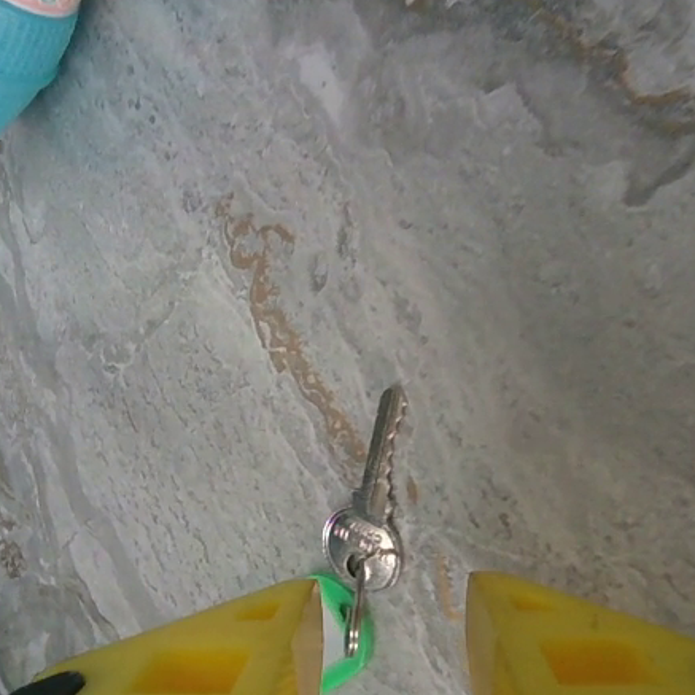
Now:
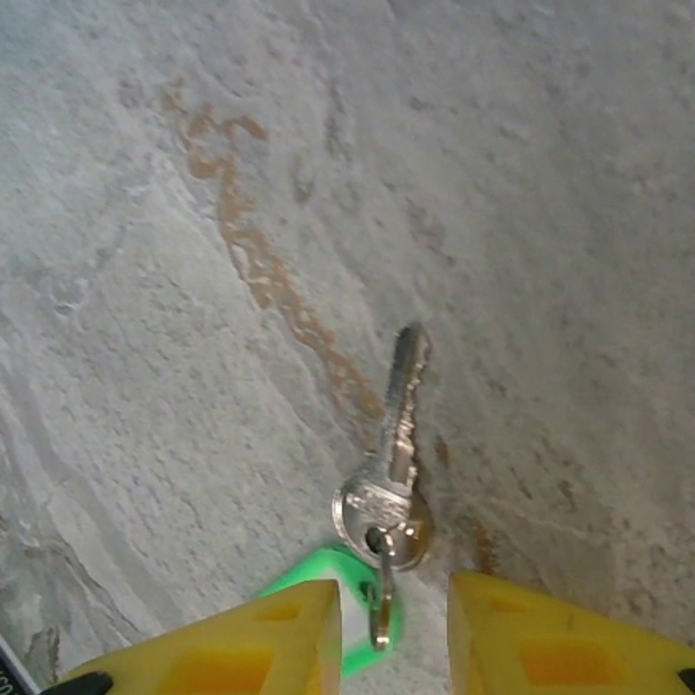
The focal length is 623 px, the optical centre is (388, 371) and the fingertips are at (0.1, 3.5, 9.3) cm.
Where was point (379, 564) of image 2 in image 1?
[356, 587]
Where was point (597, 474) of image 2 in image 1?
[527, 507]
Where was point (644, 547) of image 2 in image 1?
[562, 567]
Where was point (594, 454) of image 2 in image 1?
[525, 490]
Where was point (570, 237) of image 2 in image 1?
[507, 325]
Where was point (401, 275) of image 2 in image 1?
[387, 349]
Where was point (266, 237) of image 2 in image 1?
[286, 316]
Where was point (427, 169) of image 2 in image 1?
[409, 271]
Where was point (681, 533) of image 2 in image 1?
[588, 554]
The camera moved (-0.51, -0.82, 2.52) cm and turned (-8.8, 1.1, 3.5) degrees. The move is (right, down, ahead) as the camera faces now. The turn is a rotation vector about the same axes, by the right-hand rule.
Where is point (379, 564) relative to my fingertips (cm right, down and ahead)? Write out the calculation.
Same point in image 1: (356, 587)
Lens distortion: small
Corrected for the turn = (356, 587) rotated by (8.8, -1.1, -3.5) degrees = (355, 486)
Shift in y = 486 - 564 = -78 px
Pixels from centre = 486 - 371 = 115 px
Depth = (focal length * move down - pixels from centre * move ahead) / shift = (623 * (-0.82) - 115 * 2.52) / (-78) = (-510.86 - 289.8) / (-78) = -800.66 / (-78) = 10.3 cm
Right of the camera = (x - centre x) * depth / focal length = (379 - 388) * 10.3 / 623 = -0.1 cm
Down from the camera = (y - centre y) * depth / focal length = (564 - 371) * 10.3 / 623 = 3.2 cm
Offset = (right, down, depth) - fingertips = (-0.1, 3.2, 10.3) - (0.1, 3.5, 9.3) = (-0.2, -0.3, 1.0) cm
Would closing now pinch that exact spot? maybe
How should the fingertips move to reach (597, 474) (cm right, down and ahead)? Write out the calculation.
Same point in image 1: (527, 507)
Lens distortion: small
Corrected for the turn = (527, 507) rotated by (8.8, -1.1, -3.5) degrees = (517, 401)
Shift in x = 517 - 597 = -80 px
Pixels from centre = 517 - 388 = 129 px
Depth = (focal length * move right - pixels from centre * move ahead) / shift = (623 * (-0.51) - 129 * 2.52) / (-80) = (-317.73 - 325.08) / (-80) = -642.81 / (-80) = 8.0 cm
Right of the camera = (x - centre x) * depth / focal length = (597 - 388) * 8.0 / 623 = 2.7 cm
Down from the camera = (y - centre y) * depth / focal length = (474 - 371) * 8.0 / 623 = 1.3 cm
Offset = (right, down, depth) - fingertips = (2.7, 1.3, 8.0) - (0.1, 3.5, 9.3) = (2.6, -2.2, -1.3) cm
Would closing now pinch that exact spot? no
